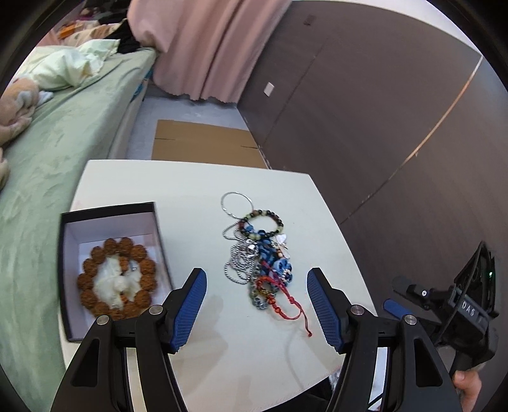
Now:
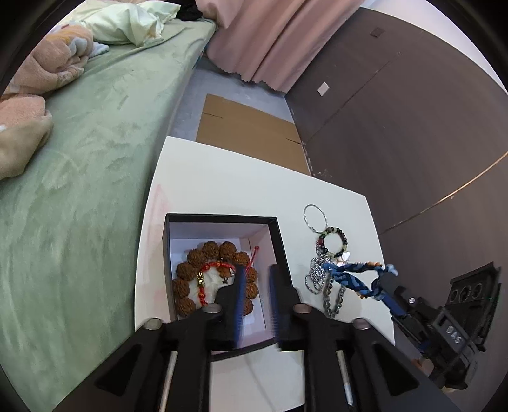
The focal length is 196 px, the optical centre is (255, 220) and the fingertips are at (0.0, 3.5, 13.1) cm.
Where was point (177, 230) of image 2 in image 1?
[78, 231]
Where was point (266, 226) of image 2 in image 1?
[151, 214]
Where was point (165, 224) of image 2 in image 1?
[61, 225]
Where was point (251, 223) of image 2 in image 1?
[137, 213]
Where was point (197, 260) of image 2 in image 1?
[97, 255]
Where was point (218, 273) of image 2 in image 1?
[116, 266]
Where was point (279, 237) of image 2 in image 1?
[156, 220]
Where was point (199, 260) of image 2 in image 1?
[98, 256]
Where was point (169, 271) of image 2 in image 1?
[61, 266]
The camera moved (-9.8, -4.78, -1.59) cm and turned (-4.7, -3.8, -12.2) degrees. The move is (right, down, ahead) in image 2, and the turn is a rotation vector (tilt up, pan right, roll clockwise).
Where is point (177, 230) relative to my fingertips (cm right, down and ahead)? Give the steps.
Match in image 1: (78, 231)
Lens distortion: too large to triangulate
Depth ≈ 16.5 cm
Right of the camera ≈ -6.9 cm
Down from the camera ≈ 0.9 cm
From the fingertips = (right, down, depth) − fingertips = (-6.9, 0.9, 16.5) − (0.0, 3.5, 13.1) = (-6.9, -2.6, 3.4) cm
Would closing now pinch that exact spot? no
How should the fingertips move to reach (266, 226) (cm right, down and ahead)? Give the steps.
Match in image 1: (151, 214)
Lens distortion: too large to triangulate
Depth ≈ 19.6 cm
Right of the camera = (x − centre x) × depth / focal length = (266 − 255) × 19.6 / 196 = 1.1 cm
Down from the camera = (y − centre y) × depth / focal length = (226 − 220) × 19.6 / 196 = 0.6 cm
From the fingertips = (right, down, depth) − fingertips = (1.1, 0.6, 19.6) − (0.0, 3.5, 13.1) = (1.1, -2.9, 6.5) cm
Would closing now pinch that exact spot? no
